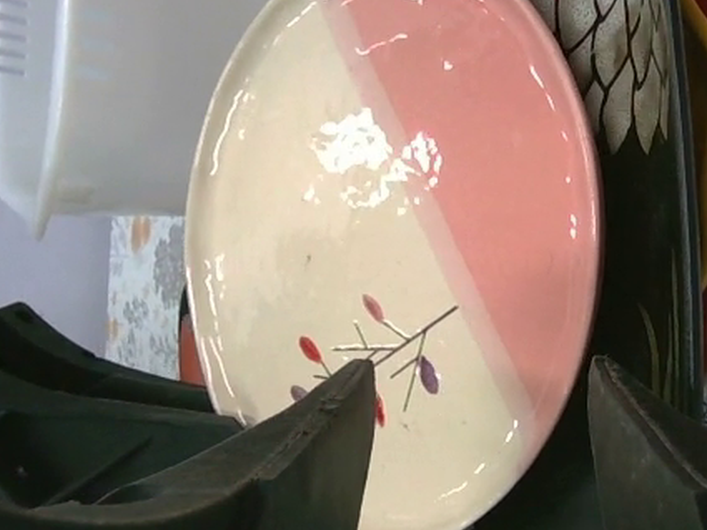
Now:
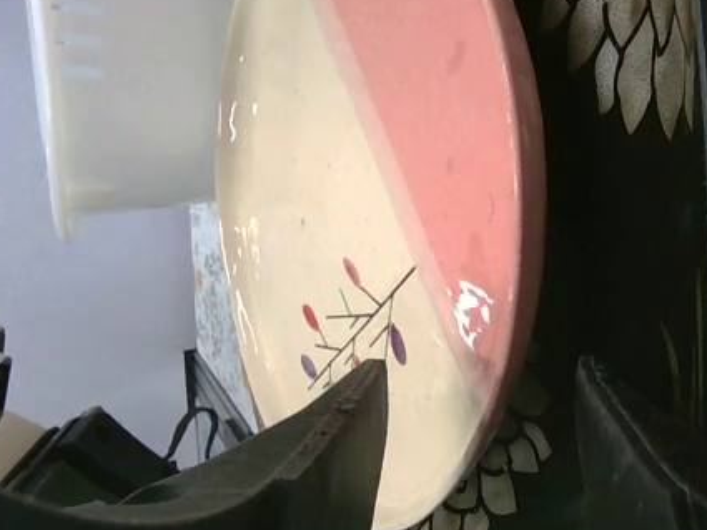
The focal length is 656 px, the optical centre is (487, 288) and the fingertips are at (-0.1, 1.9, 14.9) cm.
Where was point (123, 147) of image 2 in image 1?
[114, 150]
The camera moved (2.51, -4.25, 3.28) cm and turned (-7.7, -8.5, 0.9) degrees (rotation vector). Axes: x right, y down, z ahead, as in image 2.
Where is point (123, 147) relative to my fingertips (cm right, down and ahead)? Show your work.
Same point in image 1: (114, 150)
Lens distortion: small
Corrected for the turn = (114, 150) rotated by (7.7, 8.5, -0.9) degrees = (220, 73)
Shift in x = 220 - 123 = 97 px
Pixels from centre = 220 - 487 = -267 px
Depth = (focal length × move right - pixels from centre × move ahead) / shift = (656 × 2.51 - (-267) × 3.28) / 97 = (1646.56 - (-875.76)) / 97 = 2522.32 / 97 = 26.0 cm
Right of the camera ≈ -14.6 cm
Down from the camera ≈ -5.7 cm
Offset = (right, down, depth) - fingertips = (-14.6, -5.7, 26.0) - (-0.1, 1.9, 14.9) = (-14.5, -7.6, 11.1) cm
Between the fingers? no
